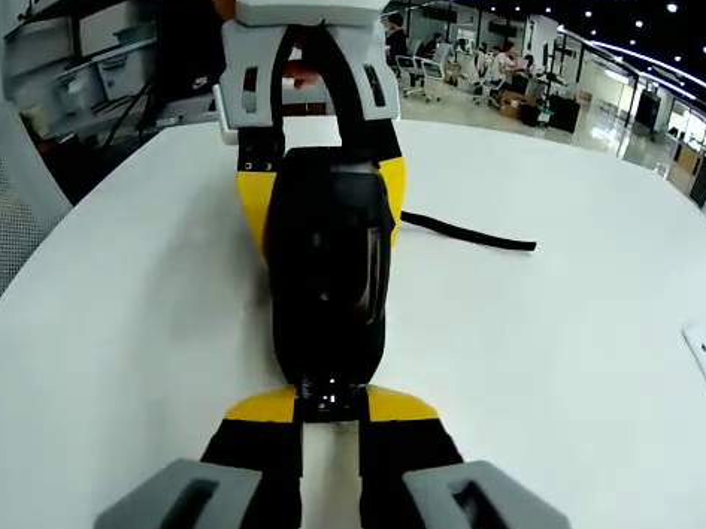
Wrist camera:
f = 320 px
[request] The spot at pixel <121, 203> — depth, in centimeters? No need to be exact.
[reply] 24 centimetres
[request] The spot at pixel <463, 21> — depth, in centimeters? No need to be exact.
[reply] 414 centimetres
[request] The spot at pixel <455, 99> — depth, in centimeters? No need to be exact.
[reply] 401 centimetres
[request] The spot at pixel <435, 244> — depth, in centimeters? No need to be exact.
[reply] 22 centimetres
